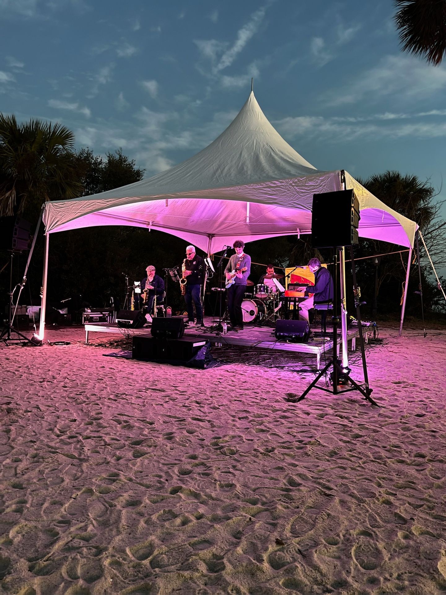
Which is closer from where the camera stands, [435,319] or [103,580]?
[103,580]

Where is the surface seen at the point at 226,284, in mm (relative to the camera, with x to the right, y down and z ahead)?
(71, -242, 8172)

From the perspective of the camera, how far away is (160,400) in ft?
14.5

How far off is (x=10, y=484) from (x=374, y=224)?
314 inches

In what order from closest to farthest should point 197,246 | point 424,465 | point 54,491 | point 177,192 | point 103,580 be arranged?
1. point 103,580
2. point 54,491
3. point 424,465
4. point 177,192
5. point 197,246

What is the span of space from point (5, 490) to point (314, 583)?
1.69m

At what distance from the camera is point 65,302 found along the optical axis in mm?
12211

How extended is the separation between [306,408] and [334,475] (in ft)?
4.99

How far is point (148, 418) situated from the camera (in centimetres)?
383

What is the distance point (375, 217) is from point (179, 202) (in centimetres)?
378

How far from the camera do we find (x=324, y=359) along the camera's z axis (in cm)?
701

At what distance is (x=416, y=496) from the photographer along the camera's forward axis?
2.43 m

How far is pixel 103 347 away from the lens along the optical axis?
321 inches

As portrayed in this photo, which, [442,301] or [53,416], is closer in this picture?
[53,416]

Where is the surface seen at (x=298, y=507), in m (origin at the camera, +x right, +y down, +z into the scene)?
(0.39, 1.08, 2.29)

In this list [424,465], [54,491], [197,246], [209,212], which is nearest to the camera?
[54,491]

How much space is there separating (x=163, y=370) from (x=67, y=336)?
4217 millimetres

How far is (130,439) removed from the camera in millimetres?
3287

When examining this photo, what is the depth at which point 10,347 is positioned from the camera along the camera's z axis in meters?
7.62

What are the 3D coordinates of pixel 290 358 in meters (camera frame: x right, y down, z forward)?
(1.15, 1.03, 7.57)

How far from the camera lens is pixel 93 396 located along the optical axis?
14.8 ft

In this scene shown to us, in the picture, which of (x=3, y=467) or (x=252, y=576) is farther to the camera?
(x=3, y=467)

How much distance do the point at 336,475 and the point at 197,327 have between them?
6.04m
